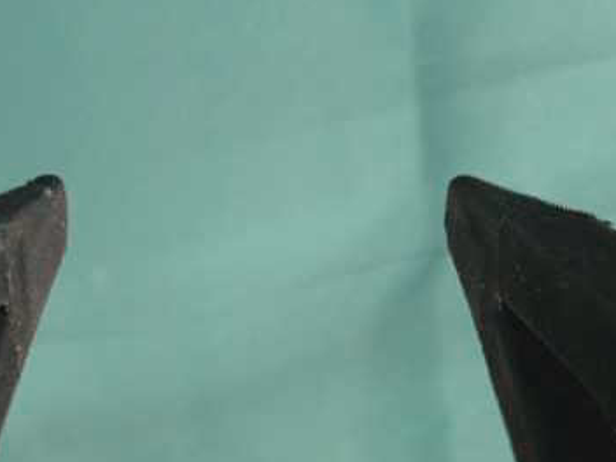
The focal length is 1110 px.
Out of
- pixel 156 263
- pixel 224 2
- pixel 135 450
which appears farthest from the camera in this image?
pixel 135 450

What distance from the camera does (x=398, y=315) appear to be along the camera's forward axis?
0.477 metres

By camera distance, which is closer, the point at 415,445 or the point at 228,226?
the point at 228,226

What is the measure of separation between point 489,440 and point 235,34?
0.232 metres

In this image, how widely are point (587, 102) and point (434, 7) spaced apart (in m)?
0.080

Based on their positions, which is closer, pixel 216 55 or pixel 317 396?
pixel 216 55

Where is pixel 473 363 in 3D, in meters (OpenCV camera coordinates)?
(0.072, 0.058, 0.499)

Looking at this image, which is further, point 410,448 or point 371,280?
point 410,448

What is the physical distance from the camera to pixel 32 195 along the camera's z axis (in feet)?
0.494

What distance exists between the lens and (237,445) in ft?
1.602

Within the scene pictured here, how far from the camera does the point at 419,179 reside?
1.476ft

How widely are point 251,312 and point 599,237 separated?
1.101ft

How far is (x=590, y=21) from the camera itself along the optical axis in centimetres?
43.8

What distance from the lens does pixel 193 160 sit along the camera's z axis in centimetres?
42.2

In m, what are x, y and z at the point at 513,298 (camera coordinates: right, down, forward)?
(0.025, 0.008, 0.137)

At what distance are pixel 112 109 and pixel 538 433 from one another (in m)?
0.296

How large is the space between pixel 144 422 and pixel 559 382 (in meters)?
0.354

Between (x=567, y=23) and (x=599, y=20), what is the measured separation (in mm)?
13

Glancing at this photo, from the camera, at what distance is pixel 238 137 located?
42.2 centimetres

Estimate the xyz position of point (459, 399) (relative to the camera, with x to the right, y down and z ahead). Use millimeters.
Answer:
(67, 75, 507)

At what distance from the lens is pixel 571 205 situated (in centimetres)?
47.3

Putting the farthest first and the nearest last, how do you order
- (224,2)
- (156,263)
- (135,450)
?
(135,450) → (156,263) → (224,2)

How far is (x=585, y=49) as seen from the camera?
17.42 inches
